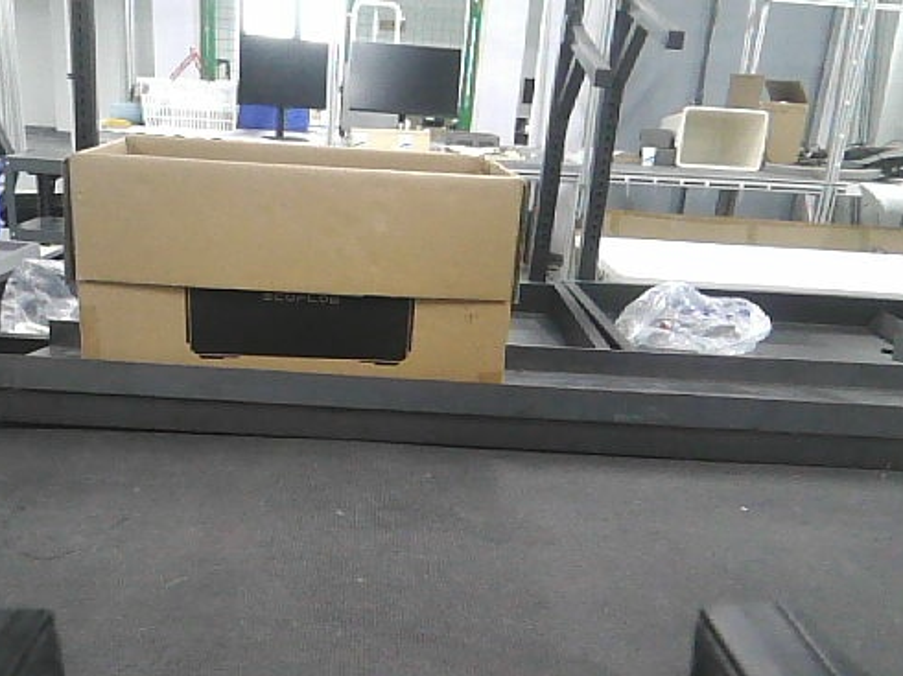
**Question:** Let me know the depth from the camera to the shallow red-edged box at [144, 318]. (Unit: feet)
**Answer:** No shallow red-edged box in view, so I can't say.

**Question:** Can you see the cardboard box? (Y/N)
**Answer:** Y

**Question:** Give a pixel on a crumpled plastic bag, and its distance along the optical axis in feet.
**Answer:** [695, 319], 5.8 feet

